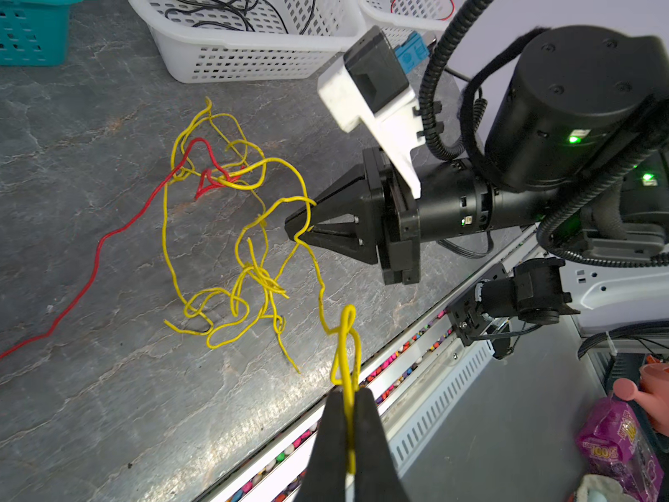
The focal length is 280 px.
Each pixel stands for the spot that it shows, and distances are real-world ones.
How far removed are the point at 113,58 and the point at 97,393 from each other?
31.2cm

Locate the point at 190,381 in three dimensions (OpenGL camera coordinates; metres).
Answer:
(-0.137, -0.117, -0.277)

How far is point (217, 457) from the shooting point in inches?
10.77

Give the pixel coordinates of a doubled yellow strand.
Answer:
[345,343]

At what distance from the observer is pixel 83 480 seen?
0.755ft

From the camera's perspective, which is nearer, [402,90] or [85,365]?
[402,90]

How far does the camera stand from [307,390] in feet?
1.077

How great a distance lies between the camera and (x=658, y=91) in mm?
119

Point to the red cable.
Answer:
(96, 265)

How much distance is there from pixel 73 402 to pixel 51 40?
0.285m

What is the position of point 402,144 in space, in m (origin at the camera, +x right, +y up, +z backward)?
(0.047, 0.067, -0.188)

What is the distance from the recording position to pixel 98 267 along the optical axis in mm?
263

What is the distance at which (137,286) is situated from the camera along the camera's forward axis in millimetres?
274

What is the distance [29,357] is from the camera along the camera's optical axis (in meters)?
0.231

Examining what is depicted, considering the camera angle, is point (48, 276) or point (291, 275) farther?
point (291, 275)

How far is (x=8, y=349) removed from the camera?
0.745 ft

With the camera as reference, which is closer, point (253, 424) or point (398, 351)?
point (253, 424)

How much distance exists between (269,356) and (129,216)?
0.632 ft

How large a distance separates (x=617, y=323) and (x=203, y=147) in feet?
2.908
